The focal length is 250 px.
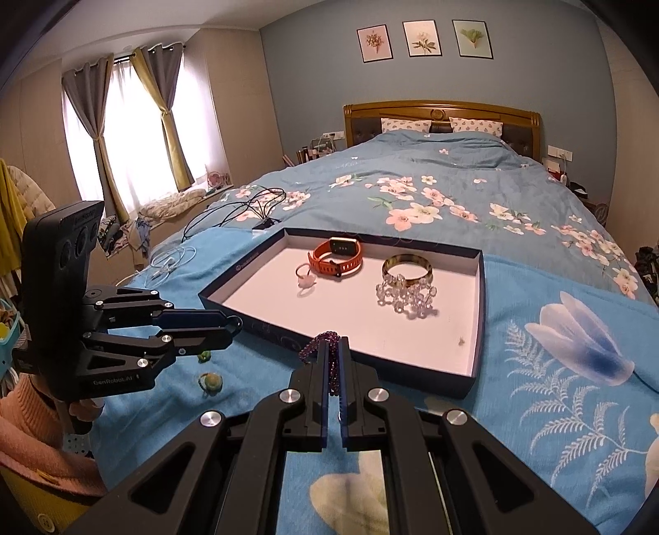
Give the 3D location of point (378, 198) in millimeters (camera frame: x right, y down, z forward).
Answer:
(127, -230, 636)

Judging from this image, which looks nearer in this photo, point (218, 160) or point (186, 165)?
point (186, 165)

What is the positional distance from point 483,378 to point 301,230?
321 millimetres

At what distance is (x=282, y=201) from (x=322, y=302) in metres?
0.80

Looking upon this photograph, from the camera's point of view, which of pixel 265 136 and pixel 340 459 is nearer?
pixel 340 459

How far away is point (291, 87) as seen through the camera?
84.75 inches

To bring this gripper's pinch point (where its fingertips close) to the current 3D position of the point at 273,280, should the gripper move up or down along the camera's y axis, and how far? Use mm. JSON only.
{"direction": "up", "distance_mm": 42}

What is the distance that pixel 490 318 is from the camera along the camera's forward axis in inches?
8.63

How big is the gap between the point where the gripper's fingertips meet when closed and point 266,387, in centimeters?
10.5

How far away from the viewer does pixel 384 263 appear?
309 mm

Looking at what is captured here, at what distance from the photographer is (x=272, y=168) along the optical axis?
270.5cm

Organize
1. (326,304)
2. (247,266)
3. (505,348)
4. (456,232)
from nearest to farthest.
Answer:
(505,348), (326,304), (247,266), (456,232)

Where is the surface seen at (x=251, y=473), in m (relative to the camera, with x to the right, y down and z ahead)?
(-0.019, 0.045, 0.046)

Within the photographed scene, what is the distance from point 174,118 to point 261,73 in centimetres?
112.0

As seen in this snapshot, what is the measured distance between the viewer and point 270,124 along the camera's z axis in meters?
2.45

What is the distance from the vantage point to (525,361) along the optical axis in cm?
17.0

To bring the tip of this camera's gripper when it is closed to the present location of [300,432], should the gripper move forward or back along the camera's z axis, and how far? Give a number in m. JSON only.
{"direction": "back", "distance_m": 0.063}

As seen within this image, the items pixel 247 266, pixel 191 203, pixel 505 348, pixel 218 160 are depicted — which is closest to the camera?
pixel 505 348

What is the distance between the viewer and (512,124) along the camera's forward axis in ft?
4.24

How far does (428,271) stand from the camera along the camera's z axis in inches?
11.15

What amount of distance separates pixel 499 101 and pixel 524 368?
2.27m

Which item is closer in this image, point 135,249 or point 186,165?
point 135,249

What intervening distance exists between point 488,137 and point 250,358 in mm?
1987

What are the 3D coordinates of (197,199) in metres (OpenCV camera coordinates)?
(-1.248, -0.799, 2.039)

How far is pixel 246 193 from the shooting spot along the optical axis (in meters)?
1.10

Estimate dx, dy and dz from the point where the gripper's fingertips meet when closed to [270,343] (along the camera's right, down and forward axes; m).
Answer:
(-0.061, 0.021, 0.113)

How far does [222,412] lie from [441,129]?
87.32 inches
